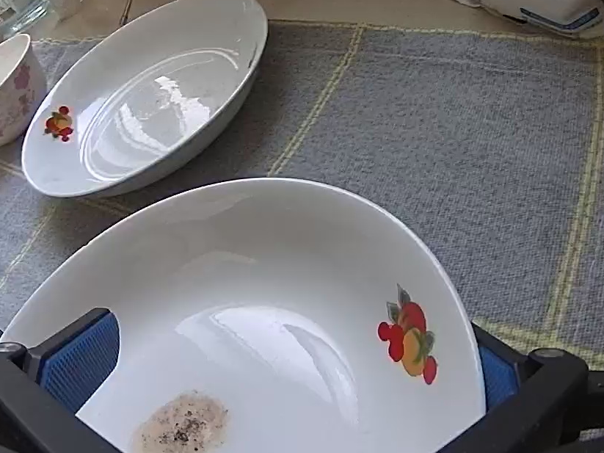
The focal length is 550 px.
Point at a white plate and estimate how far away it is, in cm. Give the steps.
Position in the image: (156, 92)
Opposite edges: (32, 185), (264, 11)
Span in the image = sqrt((264 - 32)^2 + (185 - 11)^2) = 290 px
Actual span ≈ 17.5 cm
Depth = focal length * actual span / span in the image = 550 * 17.5 / 290 = 33.2 cm
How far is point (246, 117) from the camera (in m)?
0.312
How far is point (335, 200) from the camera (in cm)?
14.9
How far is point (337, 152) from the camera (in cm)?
26.6
